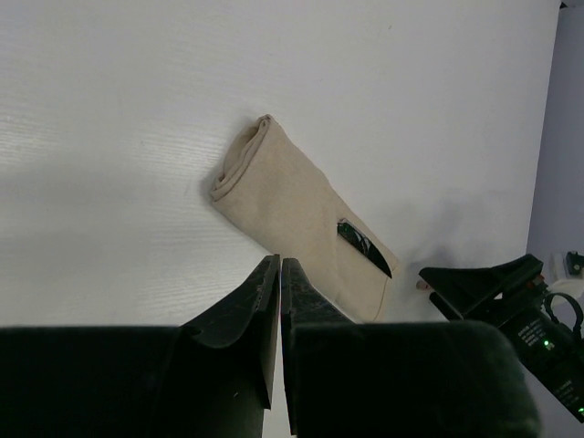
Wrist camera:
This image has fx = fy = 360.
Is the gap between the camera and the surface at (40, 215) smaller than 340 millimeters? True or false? true
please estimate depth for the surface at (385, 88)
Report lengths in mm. Close to 409 millimeters.
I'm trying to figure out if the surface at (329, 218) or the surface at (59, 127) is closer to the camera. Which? The surface at (59, 127), I think.
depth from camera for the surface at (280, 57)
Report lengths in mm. Close to 324 millimeters.
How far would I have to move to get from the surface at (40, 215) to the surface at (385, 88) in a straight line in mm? Roughly 358 millimeters.
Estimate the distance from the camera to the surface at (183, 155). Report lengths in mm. 283 millimeters from the camera.
